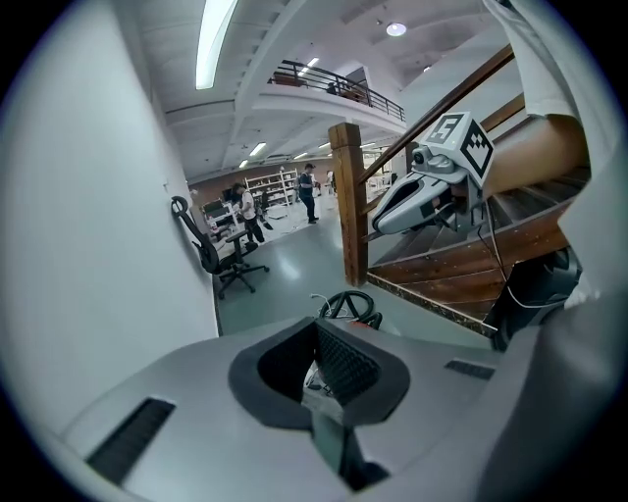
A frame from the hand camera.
- Please tell me the depth of the point at (251, 254) as seen from the camera. I need it in feet.
= 7.8
- I'm wondering how far the office chair near (212, 255) is from the hose near (348, 306). I need it in feet.
= 4.1
- Give the depth of the point at (287, 169) relative to the camera. I need it in feet.
= 15.9
- Give me the range from the camera to the hose near (348, 306). I need it in feet.
= 3.4
- Looking at this photo, would you say the office chair near (212, 255) is nearer to the camera than the point at (345, 203)? Answer yes or no.
= no
- Does the point at (199, 148) appear deeper in the image than the point at (221, 231)? Answer yes or no.
= yes
- Give me the range from the camera to the point at (372, 157). I need it in feet.
= 13.9
- How far is the point at (392, 288) from me, looking through this camera, in feet?
= 3.7
